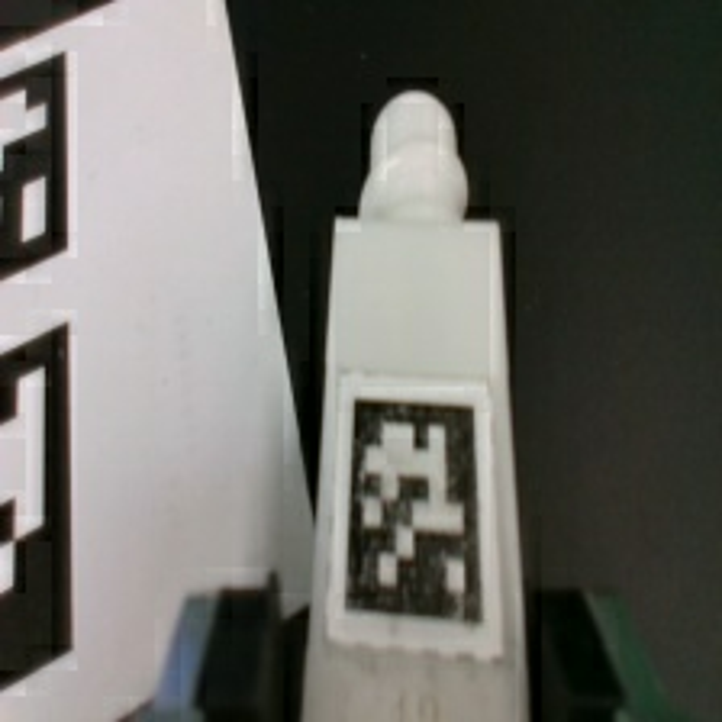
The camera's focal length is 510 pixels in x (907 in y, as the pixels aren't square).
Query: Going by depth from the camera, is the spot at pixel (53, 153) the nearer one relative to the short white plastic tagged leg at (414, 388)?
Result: no
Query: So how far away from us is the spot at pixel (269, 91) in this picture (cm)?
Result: 14.7 cm
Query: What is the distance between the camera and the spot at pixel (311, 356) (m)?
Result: 0.118 m
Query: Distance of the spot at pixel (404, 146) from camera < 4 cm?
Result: no
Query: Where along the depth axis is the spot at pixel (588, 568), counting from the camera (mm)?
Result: 101 mm
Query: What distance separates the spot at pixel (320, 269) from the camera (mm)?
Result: 126 mm
